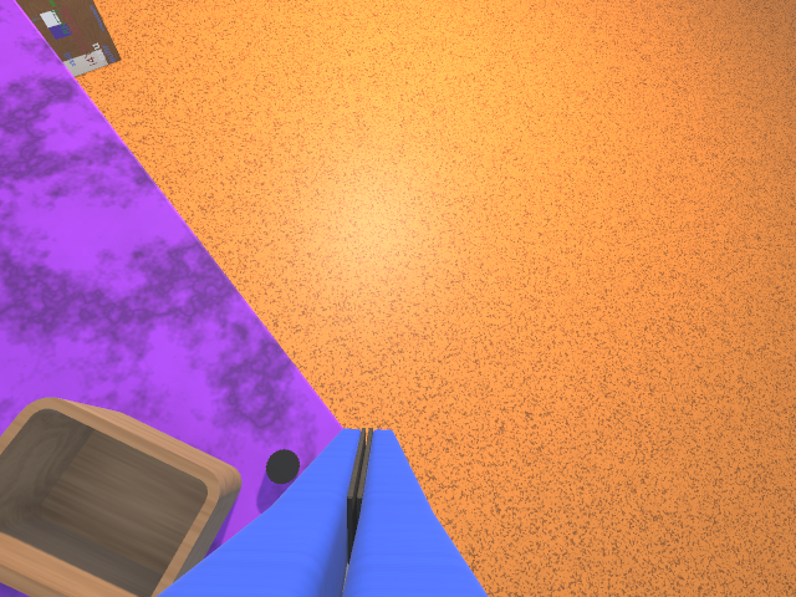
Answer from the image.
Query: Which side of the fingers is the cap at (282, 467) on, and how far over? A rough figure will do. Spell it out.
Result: Left eight centimetres
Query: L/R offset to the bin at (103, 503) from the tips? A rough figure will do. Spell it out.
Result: Left twenty-one centimetres
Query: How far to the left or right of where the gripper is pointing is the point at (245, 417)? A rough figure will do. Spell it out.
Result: Left twelve centimetres
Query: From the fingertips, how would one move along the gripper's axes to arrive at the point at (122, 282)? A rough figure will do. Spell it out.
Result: Left twenty-four centimetres / up two centimetres / forward twenty-five centimetres
